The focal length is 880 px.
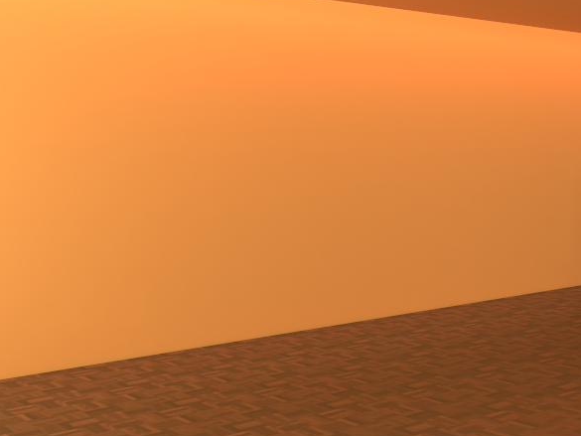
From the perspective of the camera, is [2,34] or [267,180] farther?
[267,180]

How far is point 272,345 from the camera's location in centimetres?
446

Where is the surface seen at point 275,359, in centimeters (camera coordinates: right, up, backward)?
(-7, -66, -413)

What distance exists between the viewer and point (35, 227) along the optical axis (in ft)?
12.9

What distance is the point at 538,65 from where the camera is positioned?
19.6 ft

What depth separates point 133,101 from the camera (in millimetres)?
4193

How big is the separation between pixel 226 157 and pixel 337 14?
1.09 metres

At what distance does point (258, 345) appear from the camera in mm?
4467

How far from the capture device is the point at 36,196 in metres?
3.93

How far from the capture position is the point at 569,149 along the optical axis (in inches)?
245

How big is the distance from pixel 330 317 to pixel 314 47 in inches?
59.1

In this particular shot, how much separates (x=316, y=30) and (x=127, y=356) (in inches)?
79.3

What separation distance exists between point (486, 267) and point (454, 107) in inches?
42.2

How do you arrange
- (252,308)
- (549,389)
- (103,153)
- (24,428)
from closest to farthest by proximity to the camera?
(24,428) → (549,389) → (103,153) → (252,308)

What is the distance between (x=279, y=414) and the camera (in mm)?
3189

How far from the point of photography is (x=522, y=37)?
5.87 metres

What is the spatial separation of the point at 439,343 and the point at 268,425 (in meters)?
1.58

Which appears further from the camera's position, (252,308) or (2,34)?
(252,308)

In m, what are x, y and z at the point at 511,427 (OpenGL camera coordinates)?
(0.75, -0.71, -2.95)

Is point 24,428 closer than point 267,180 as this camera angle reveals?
Yes

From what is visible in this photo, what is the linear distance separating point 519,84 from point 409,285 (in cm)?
163

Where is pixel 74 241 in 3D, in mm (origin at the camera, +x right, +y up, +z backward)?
(-981, -109, -4041)

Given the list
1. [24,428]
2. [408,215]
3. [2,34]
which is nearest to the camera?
[24,428]
